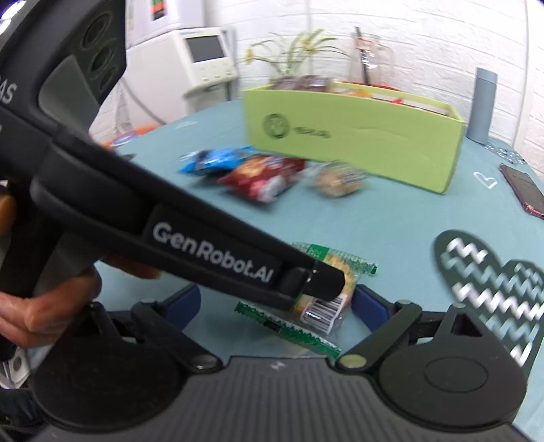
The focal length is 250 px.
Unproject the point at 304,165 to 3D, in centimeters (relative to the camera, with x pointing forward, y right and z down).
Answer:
(26.7, 2.6, -6.6)

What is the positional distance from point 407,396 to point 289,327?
9.8 cm

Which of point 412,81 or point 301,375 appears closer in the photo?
point 301,375

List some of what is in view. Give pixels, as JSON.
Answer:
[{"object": "grey bottle", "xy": [483, 105]}]

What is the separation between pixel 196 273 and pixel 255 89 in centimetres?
31.2

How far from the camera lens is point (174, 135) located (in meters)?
0.464

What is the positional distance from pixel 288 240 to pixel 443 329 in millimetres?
149

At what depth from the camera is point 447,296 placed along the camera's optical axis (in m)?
0.150

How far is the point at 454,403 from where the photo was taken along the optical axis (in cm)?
3.4

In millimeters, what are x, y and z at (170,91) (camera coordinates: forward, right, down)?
(703, -366, -452)

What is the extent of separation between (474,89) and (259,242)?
2.158 feet

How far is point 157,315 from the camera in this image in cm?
7.6

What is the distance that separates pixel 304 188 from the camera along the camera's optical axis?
0.880 ft

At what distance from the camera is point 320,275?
0.360 ft

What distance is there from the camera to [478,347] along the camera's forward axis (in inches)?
1.92

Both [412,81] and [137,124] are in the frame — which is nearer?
[412,81]

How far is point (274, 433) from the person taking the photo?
0.114 ft
